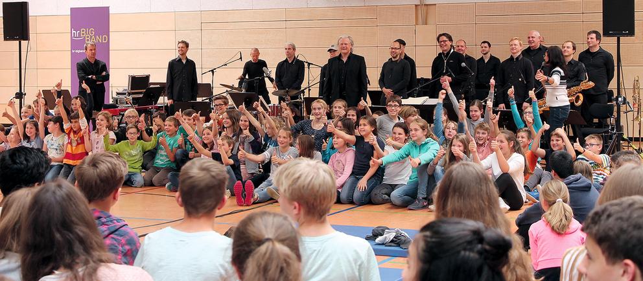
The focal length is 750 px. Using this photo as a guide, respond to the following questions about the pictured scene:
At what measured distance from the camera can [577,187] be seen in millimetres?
4992

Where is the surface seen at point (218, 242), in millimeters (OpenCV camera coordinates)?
(-379, 377, 2773)

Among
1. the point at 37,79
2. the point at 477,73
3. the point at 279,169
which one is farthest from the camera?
the point at 37,79

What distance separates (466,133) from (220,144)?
2825mm

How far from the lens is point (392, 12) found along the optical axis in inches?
564

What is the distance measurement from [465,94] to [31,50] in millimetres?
10198

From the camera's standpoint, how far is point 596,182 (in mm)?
6555

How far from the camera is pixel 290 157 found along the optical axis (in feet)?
27.8

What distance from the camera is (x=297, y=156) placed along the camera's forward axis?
28.0 feet

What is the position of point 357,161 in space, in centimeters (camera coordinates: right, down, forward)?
(41, 24, 850)

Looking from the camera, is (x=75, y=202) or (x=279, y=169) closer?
(x=75, y=202)

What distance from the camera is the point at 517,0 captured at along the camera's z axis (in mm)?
13633

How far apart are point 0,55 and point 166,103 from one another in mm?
5421

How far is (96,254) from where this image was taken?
2.33 meters

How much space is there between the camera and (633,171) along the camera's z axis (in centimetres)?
257

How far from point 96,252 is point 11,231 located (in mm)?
467

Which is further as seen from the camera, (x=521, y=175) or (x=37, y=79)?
(x=37, y=79)

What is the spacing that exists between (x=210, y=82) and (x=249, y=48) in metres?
1.09

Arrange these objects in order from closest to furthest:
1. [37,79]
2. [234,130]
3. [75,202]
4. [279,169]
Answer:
[75,202] → [279,169] → [234,130] → [37,79]

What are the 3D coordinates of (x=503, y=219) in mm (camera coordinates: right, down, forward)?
(724, 312, 2982)

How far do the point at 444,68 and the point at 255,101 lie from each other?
2.94m

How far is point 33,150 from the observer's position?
377 centimetres

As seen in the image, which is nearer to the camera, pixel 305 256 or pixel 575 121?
pixel 305 256
